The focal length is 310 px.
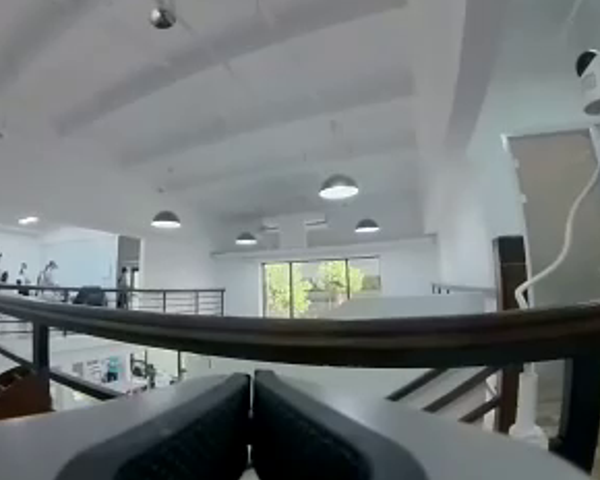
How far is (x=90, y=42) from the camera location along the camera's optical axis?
2746 mm

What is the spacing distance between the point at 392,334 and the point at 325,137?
5000mm

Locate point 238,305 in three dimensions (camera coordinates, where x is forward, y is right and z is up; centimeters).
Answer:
(684.1, -134.7, -147.3)

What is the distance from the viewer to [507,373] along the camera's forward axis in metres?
1.627

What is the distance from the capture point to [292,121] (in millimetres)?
4614

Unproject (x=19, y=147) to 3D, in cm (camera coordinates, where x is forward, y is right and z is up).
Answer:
(420.1, -504.3, 164.2)

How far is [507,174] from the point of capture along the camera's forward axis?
273.3cm

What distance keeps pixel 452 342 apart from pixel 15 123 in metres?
6.260

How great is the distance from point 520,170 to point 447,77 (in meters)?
1.473

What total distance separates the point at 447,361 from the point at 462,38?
1.566 metres

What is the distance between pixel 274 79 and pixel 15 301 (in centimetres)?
377.8

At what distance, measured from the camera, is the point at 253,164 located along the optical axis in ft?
18.932

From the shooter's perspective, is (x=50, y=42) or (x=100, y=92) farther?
(x=100, y=92)

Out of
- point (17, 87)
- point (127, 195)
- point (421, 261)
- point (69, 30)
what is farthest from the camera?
point (421, 261)

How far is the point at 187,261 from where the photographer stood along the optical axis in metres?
6.529

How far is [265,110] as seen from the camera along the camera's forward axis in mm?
4362

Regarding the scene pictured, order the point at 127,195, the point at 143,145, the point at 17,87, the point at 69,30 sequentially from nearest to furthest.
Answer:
the point at 69,30
the point at 17,87
the point at 143,145
the point at 127,195

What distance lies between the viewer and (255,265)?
7.045 m

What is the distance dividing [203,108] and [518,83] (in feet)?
13.086

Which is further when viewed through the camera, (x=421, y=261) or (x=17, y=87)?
(x=421, y=261)

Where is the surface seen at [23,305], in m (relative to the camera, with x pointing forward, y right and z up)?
(0.865, -0.982, -0.252)

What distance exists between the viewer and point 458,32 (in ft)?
4.412

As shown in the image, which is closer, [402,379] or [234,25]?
[402,379]
